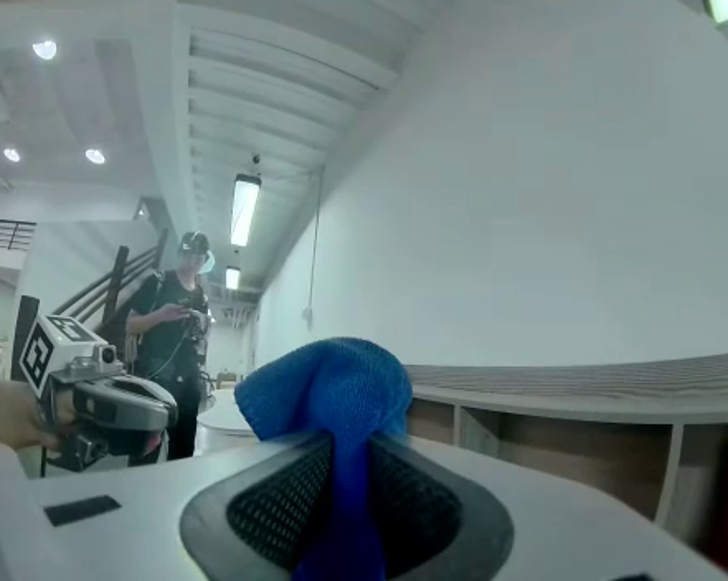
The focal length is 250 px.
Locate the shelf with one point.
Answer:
[623, 387]

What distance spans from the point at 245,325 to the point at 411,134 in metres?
4.06

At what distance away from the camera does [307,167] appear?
2087mm

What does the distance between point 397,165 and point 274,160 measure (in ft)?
4.86

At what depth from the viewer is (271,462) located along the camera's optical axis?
6.5 cm

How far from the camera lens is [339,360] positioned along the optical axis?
112 millimetres

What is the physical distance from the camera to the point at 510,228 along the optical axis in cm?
50.9

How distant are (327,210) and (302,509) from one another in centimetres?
178.7

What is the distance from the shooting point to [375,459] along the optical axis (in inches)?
3.46

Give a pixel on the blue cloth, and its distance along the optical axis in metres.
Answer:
(326,393), 0.103 metres

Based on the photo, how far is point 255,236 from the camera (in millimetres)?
3173

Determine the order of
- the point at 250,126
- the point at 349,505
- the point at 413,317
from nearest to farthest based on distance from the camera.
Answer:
the point at 349,505
the point at 413,317
the point at 250,126

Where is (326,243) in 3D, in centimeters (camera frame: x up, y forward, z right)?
(31.3, 162.0, -24.9)

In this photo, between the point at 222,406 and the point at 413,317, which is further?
the point at 222,406

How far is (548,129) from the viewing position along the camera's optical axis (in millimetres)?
436

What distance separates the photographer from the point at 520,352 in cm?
43.9

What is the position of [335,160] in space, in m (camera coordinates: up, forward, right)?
(0.989, 1.786, -0.206)

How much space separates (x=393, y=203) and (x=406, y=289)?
1.244 feet

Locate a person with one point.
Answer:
[172,329]

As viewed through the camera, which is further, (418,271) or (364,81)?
(364,81)
